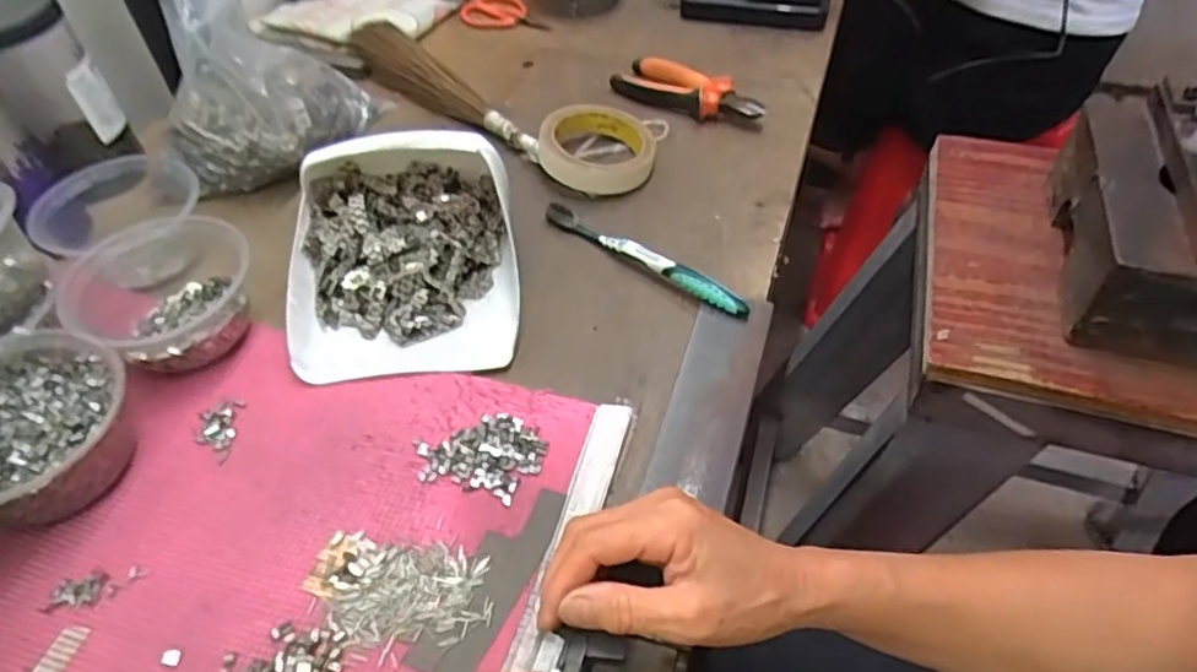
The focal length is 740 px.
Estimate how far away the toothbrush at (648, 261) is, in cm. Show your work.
Edge pixels: (547, 208), (750, 313)
Actual size across the line of sight: about 16.9 cm
Size in the image = sqrt((750 - 547)^2 + (313 - 208)^2) = 229 px
Distance = focal length * actual size / size in the image = 740 * 16.9 / 229 = 54.6 cm
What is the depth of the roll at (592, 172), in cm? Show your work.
Edge pixels: (537, 148), (657, 148)
Actual size across the line of sight: about 10.3 cm
Size in the image = 657 - 537 = 120 px
Distance = focal length * actual size / size in the image = 740 * 10.3 / 120 = 63.5 cm
